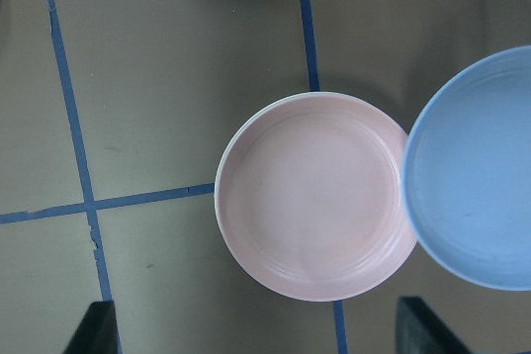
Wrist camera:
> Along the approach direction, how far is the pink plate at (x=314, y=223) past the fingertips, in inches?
12.1 in
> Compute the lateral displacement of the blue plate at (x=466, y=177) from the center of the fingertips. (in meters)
0.222 m right
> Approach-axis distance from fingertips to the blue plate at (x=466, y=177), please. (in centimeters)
27.0 cm
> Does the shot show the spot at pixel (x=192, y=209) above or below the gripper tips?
Above
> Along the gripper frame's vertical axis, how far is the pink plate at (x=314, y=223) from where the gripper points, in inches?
2.3 in down
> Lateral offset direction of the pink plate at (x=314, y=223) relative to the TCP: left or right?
Right
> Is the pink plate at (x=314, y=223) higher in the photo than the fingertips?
Yes
